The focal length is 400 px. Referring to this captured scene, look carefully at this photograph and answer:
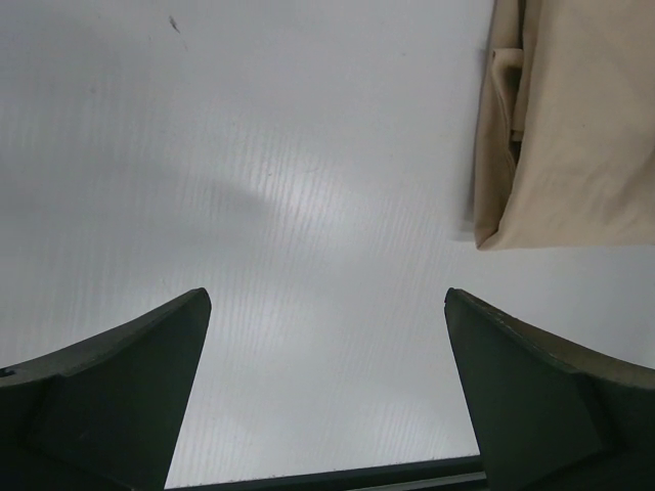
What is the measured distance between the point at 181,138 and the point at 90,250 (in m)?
0.075

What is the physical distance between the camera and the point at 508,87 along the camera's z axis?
0.883 feet

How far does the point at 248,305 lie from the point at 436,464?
0.248 meters

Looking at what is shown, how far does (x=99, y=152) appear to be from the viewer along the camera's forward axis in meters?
0.198

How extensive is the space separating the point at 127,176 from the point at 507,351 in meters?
0.193

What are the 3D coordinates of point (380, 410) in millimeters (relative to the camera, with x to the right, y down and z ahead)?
(46, 122, 316)

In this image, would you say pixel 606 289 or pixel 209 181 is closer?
pixel 209 181

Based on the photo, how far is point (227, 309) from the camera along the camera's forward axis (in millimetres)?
245

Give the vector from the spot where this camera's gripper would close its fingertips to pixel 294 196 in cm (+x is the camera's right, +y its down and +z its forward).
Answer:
(-1.6, -5.3, 9.2)

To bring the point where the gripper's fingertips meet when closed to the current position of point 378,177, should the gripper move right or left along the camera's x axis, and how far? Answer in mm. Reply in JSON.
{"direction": "right", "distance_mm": 38}

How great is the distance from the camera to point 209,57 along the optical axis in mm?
205

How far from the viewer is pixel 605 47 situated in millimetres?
278

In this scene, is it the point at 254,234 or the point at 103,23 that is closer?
the point at 103,23

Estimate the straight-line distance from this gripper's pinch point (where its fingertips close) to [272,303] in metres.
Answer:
0.111

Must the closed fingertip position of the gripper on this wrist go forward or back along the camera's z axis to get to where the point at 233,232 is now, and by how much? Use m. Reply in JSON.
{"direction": "forward", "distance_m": 0.085}

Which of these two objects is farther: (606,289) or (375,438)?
(606,289)

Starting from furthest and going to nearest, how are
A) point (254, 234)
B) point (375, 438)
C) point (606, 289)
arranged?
point (606, 289)
point (375, 438)
point (254, 234)

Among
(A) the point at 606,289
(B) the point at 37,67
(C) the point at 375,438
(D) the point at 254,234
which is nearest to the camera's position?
(B) the point at 37,67

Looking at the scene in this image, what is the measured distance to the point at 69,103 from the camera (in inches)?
7.41

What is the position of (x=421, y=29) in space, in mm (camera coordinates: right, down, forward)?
(61, -141, 244)

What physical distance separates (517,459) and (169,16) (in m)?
0.228

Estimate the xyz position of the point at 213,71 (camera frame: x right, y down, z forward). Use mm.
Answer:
(-57, -97, 208)

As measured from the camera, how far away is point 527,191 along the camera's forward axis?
10.97 inches

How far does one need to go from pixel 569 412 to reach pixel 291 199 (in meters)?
0.192

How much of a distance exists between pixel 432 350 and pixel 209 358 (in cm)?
17.4

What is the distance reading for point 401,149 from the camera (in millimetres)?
260

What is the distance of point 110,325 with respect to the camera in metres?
0.222
